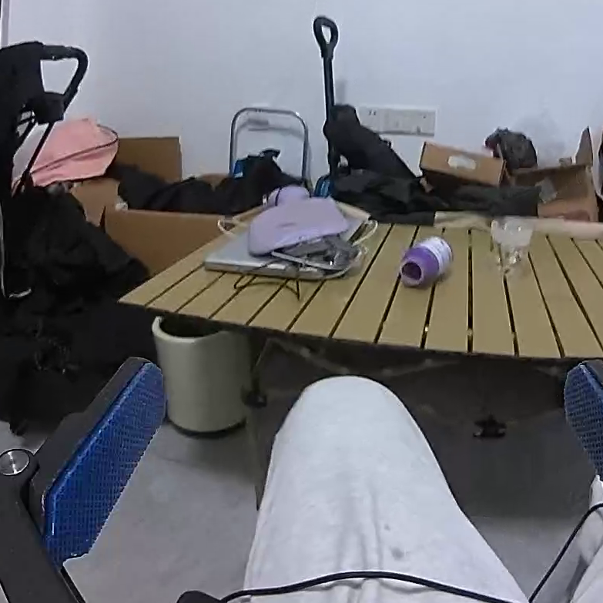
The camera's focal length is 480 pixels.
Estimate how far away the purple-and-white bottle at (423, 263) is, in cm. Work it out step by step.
Real size ≈ 10.4 cm
Opposite edges: (402, 282), (448, 244)
Size in pixels = √((448 - 402)² + (282 - 244)²) = 60 px
Depth = focal length · real size / size in pixels = 480 · 10.4 / 60 = 83.2 cm
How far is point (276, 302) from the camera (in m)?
0.709
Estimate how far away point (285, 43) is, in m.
1.573
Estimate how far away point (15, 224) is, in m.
0.981
